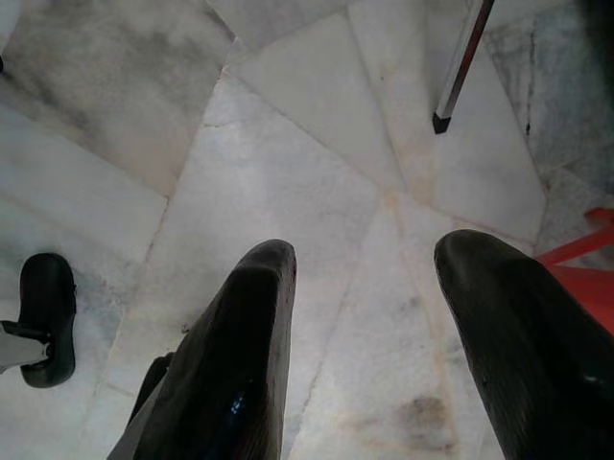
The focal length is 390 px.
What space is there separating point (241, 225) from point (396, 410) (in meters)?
0.41

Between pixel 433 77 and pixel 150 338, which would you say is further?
pixel 433 77

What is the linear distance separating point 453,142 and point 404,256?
0.23 meters

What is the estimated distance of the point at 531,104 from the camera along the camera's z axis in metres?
0.73

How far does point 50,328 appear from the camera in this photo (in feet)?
1.78

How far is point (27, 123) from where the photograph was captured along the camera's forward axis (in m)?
0.59

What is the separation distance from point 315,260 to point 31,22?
1.897ft

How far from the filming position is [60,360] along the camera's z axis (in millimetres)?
552

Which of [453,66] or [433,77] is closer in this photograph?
[453,66]

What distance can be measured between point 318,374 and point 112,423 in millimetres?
325

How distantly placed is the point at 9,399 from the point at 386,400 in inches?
22.99

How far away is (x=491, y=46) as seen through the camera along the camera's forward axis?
71.9cm

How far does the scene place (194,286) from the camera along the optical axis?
2.018 feet

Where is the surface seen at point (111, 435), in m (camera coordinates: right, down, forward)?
(-0.301, 0.317, 0.591)

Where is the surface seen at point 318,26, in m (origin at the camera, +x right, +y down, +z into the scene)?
(0.016, -0.348, 0.664)

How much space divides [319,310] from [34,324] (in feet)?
1.36

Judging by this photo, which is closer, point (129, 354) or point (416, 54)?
point (129, 354)

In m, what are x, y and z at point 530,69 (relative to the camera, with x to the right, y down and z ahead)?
(0.418, -0.301, 0.730)

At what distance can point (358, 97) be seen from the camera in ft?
2.20

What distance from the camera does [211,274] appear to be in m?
0.62

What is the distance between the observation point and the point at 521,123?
721mm
